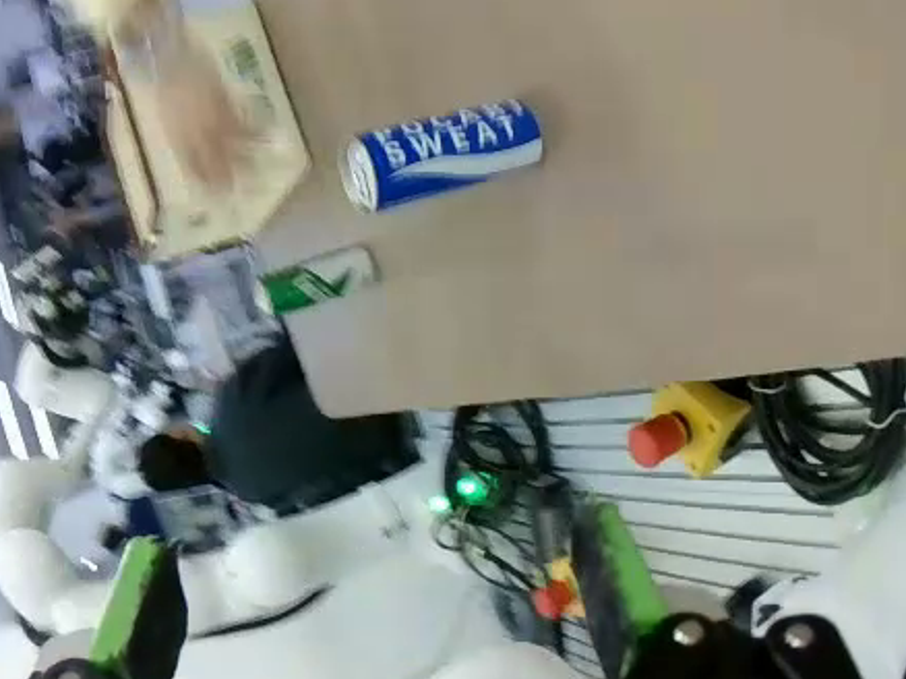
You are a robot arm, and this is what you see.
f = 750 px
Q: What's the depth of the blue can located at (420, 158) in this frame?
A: 462 millimeters
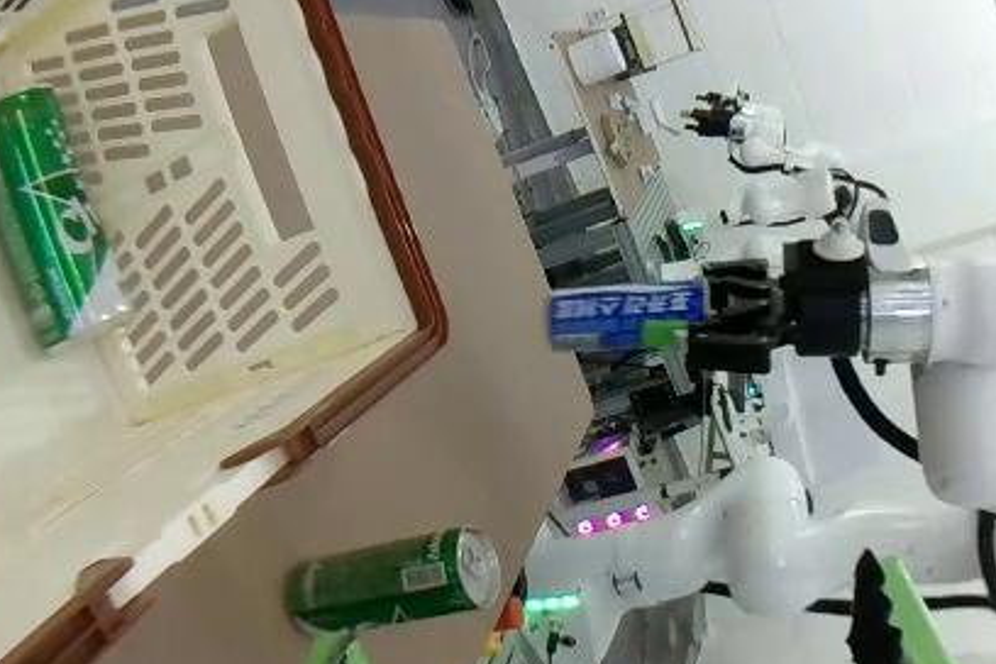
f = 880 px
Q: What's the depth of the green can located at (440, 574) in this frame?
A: 504 millimeters
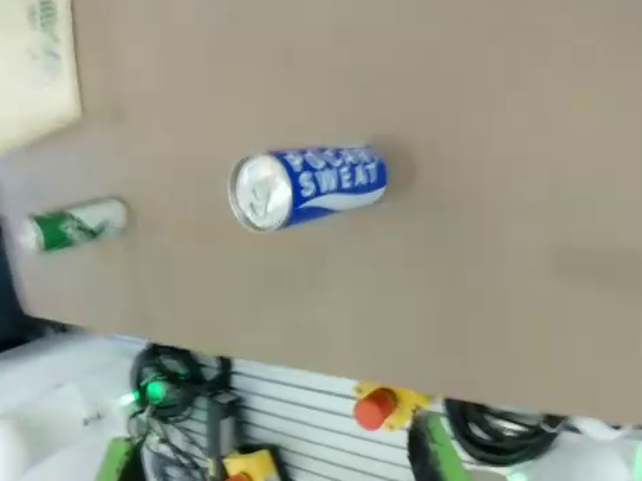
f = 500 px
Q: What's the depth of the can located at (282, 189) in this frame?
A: 302 millimeters
